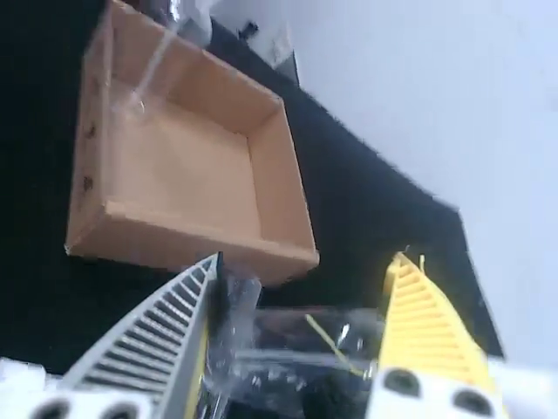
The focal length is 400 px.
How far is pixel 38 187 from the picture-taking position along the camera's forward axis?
9.07 inches

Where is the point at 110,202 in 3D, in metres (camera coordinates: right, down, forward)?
(-0.079, -0.001, 0.198)

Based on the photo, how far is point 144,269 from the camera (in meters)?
0.25

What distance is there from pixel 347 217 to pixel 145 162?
25.2cm

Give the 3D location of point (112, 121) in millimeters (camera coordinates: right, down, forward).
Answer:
(-114, -61, 289)

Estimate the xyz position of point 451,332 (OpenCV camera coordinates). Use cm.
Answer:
(4.2, 2.9, 9.1)

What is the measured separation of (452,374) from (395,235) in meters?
0.47

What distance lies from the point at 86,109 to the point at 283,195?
164 mm

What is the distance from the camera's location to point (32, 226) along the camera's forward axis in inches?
8.56

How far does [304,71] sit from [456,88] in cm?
59.9

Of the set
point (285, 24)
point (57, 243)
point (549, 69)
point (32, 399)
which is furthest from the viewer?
point (285, 24)

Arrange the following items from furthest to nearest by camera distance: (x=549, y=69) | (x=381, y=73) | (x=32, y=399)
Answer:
(x=381, y=73), (x=549, y=69), (x=32, y=399)

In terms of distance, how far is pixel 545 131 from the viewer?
76.3 cm

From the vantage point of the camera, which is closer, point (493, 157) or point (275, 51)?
point (493, 157)

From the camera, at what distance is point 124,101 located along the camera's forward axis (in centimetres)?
30.8

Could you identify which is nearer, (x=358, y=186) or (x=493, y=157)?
(x=358, y=186)

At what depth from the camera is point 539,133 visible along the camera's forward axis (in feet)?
2.53

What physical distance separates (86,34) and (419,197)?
0.55m

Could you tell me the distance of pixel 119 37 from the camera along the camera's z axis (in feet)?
0.92

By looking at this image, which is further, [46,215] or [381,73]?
[381,73]

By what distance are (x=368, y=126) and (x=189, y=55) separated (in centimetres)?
92.7

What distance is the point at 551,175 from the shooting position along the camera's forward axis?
29.40 inches

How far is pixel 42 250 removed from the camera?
0.704 ft
